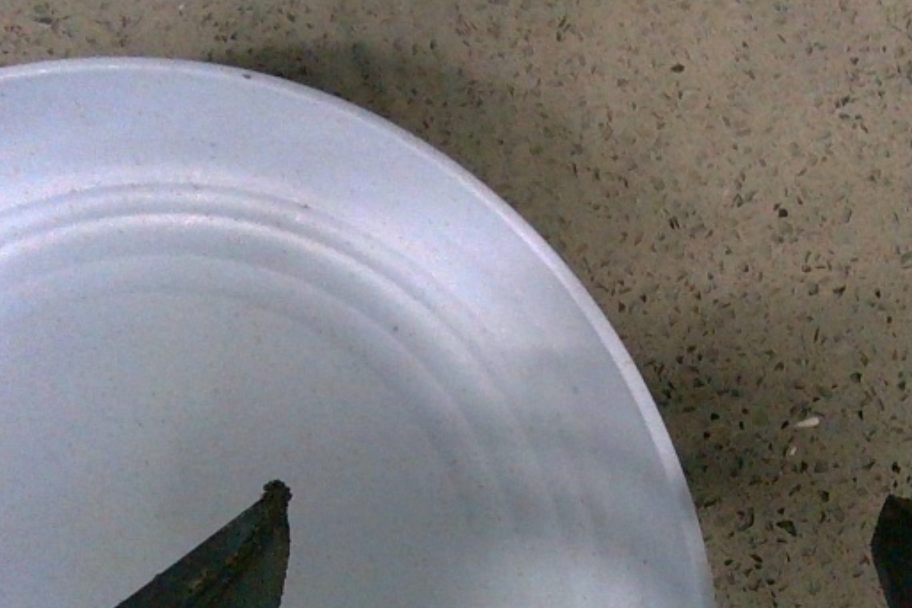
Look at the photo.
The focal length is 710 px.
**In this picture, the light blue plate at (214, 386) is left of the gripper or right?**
left

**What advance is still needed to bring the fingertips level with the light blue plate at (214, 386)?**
1.7 inches

